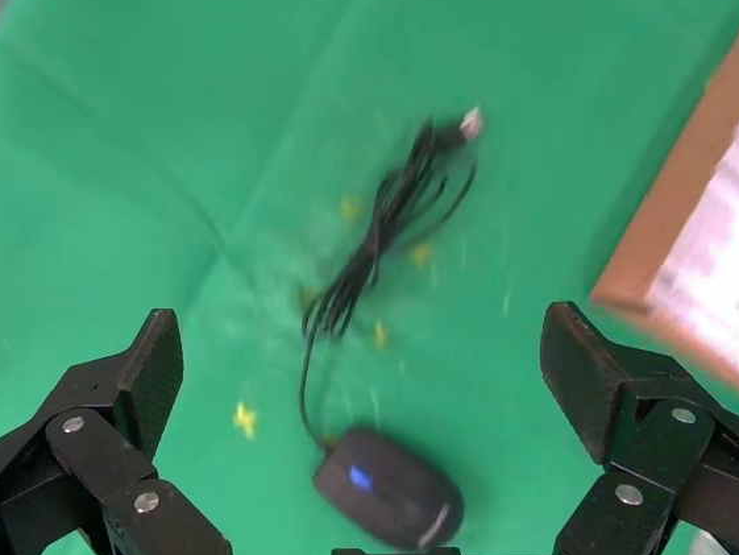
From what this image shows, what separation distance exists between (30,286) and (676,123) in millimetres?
410

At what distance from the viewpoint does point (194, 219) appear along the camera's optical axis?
1.024 ft

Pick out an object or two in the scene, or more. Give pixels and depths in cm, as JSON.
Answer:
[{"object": "black mouse", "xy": [387, 487], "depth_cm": 35.7}]

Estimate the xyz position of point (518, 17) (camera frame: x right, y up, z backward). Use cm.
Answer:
(8.7, 15.4, -35.2)

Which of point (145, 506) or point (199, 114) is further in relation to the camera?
point (199, 114)

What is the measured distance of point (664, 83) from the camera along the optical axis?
389mm

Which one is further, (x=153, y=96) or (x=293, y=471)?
(x=293, y=471)

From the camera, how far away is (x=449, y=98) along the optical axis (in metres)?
0.347

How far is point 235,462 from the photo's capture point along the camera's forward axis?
0.343m

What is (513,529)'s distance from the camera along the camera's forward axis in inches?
16.35

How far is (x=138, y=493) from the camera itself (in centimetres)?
8.0

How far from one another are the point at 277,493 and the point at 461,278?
17.9 centimetres

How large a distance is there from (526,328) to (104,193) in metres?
0.273

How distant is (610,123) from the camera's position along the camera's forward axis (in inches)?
15.05

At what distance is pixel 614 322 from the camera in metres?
0.407

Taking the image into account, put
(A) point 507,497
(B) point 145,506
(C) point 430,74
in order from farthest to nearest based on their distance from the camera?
(A) point 507,497 → (C) point 430,74 → (B) point 145,506

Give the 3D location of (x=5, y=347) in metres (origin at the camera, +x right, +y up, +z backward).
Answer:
(-0.196, -0.038, -0.292)

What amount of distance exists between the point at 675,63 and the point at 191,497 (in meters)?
0.412
